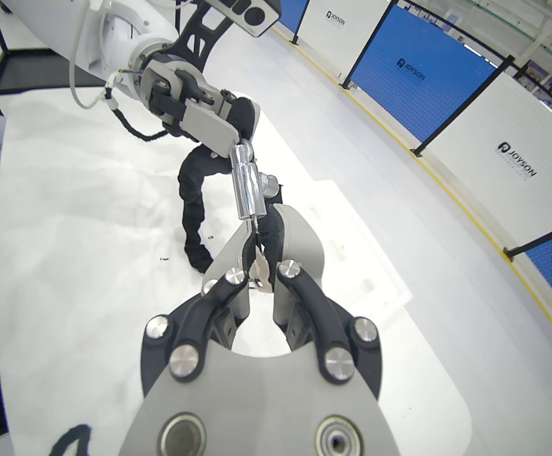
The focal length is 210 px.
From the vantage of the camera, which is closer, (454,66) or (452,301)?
(452,301)

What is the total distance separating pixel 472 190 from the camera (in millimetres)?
2324

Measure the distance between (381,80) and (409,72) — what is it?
0.393 metres

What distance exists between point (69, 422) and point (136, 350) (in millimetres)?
96

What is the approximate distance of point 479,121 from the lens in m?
2.140

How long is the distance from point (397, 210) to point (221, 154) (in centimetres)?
192.4

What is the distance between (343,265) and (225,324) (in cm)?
35.2

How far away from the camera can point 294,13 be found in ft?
11.602

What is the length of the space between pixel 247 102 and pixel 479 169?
330.7cm

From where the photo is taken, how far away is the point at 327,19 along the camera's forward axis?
3192 mm

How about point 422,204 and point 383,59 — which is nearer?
point 422,204

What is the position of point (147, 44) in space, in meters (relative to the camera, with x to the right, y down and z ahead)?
(-0.129, -0.189, 0.209)

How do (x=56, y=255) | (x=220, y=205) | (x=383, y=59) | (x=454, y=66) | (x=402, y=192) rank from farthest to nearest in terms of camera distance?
(x=383, y=59) > (x=454, y=66) > (x=402, y=192) > (x=220, y=205) > (x=56, y=255)

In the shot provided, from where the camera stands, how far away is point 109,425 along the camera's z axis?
207mm

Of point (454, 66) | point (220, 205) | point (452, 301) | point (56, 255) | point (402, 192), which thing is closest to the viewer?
point (56, 255)

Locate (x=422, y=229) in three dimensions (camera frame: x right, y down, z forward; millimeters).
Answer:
(1293, 80, 1669)

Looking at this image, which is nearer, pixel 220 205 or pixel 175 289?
pixel 175 289

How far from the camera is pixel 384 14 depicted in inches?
101.39

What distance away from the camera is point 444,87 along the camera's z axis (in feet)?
7.653

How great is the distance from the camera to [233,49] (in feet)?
8.367

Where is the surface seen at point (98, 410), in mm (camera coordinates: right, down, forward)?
(-192, 216, 210)

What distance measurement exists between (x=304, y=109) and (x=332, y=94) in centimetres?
93.7

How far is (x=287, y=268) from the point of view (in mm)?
85
